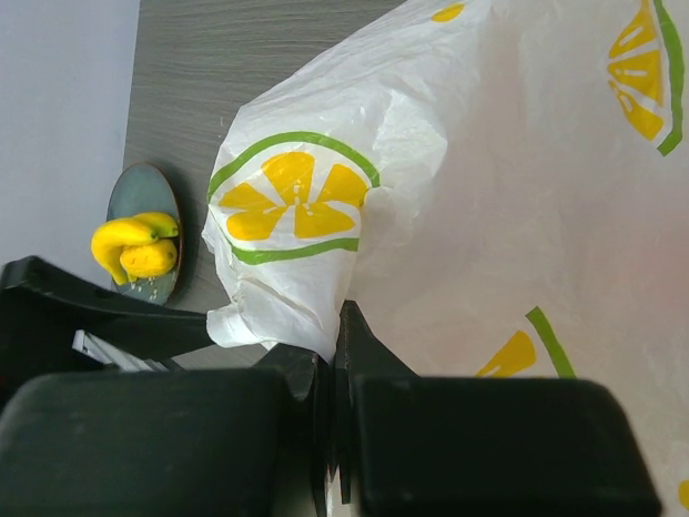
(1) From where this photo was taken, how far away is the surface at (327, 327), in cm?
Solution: 10.8 cm
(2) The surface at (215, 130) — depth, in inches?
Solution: 20.7 in
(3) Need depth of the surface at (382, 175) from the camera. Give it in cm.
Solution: 17.4 cm
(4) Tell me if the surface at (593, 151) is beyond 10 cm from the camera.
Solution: Yes
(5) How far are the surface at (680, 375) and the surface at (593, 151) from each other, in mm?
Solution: 139 mm
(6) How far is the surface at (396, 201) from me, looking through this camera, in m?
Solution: 0.173 m
